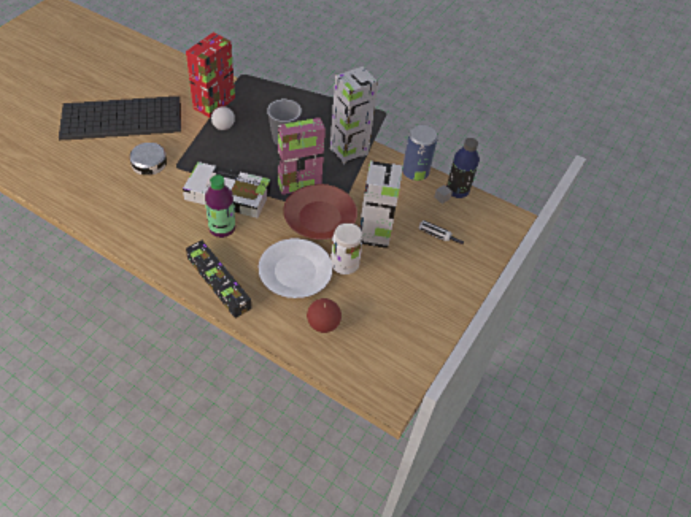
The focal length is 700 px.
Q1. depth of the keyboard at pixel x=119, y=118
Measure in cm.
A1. 172

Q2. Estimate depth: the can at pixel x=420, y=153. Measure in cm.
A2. 160

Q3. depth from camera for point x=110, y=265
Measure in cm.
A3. 241

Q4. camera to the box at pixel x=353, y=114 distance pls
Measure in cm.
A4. 158

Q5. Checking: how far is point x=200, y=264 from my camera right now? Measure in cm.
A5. 143

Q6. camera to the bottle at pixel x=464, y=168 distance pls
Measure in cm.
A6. 157

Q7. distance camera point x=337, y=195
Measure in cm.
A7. 161

